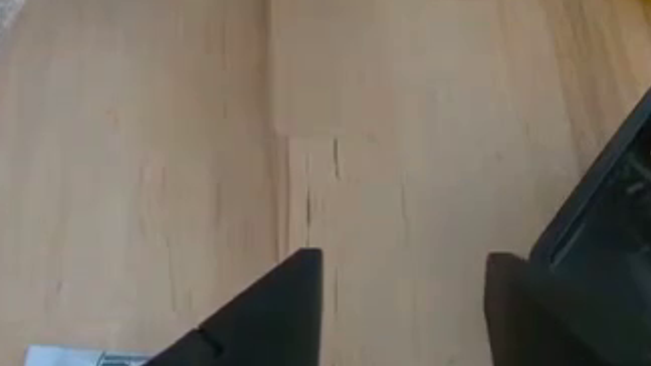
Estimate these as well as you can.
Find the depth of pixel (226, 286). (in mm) 199
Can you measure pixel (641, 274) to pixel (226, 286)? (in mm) 142
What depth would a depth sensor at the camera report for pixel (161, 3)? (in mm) 234
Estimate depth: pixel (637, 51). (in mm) 266
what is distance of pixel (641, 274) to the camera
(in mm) 223
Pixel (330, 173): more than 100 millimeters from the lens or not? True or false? True.
